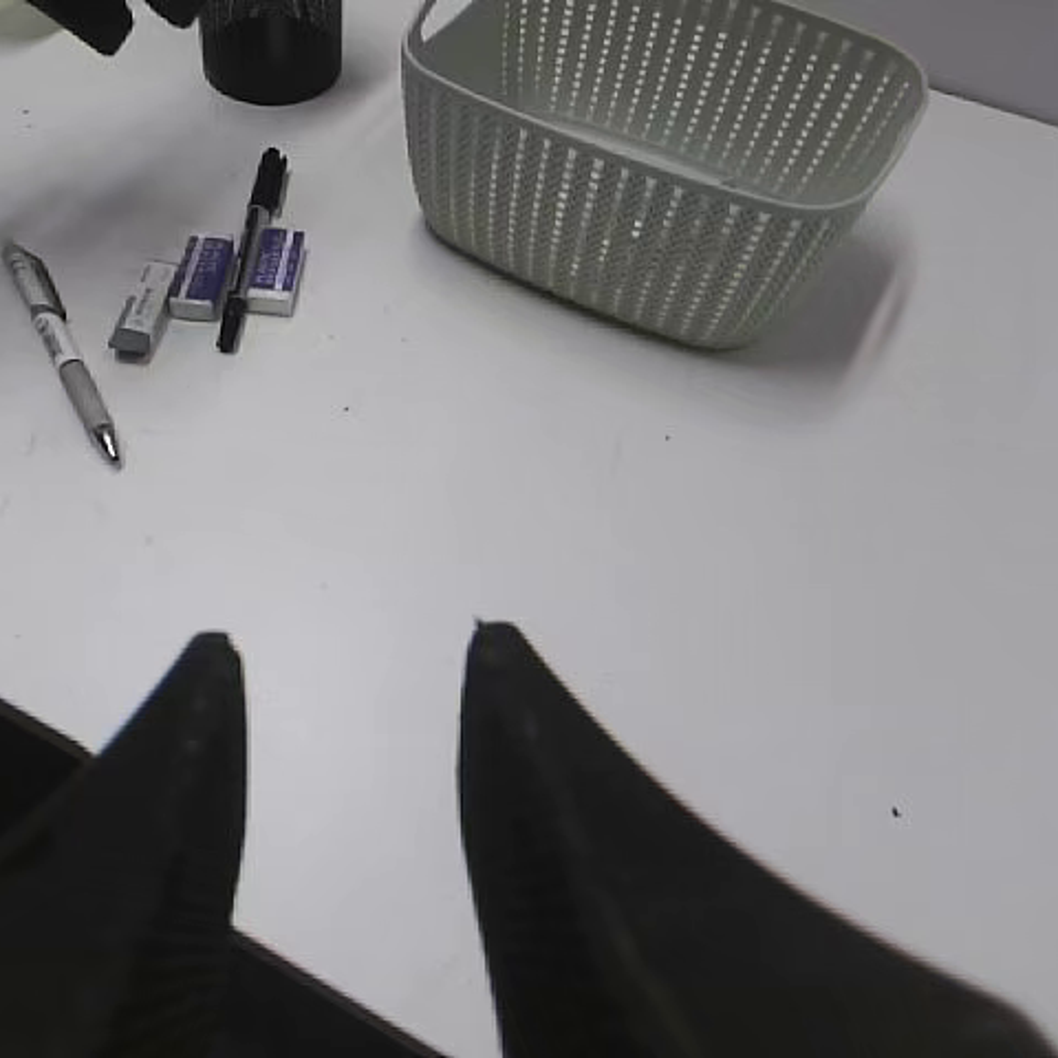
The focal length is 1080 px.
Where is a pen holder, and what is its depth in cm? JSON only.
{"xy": [274, 49], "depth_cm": 55.9}
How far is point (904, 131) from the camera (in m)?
0.436
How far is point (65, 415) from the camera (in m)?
0.440
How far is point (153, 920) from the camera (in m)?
0.069
